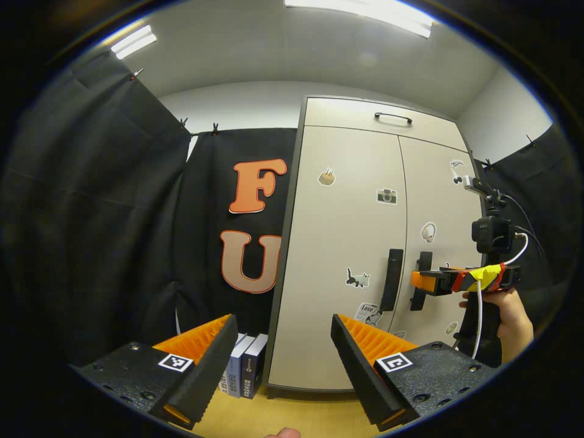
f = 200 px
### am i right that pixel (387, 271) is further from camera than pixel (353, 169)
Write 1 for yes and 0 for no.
0

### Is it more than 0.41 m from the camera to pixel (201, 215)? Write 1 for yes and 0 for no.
1

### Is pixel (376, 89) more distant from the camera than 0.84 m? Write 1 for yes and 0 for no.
1

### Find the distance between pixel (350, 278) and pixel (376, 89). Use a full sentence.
The distance from pixel (350, 278) to pixel (376, 89) is 2.274 m.

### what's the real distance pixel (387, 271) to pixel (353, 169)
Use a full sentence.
In the real scene, pixel (387, 271) and pixel (353, 169) are separated by 0.267 m, point to point.

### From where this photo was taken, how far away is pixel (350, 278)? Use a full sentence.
Seen from the camera, pixel (350, 278) lies at a depth of 0.373 m.

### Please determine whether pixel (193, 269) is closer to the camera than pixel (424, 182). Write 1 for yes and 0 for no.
0

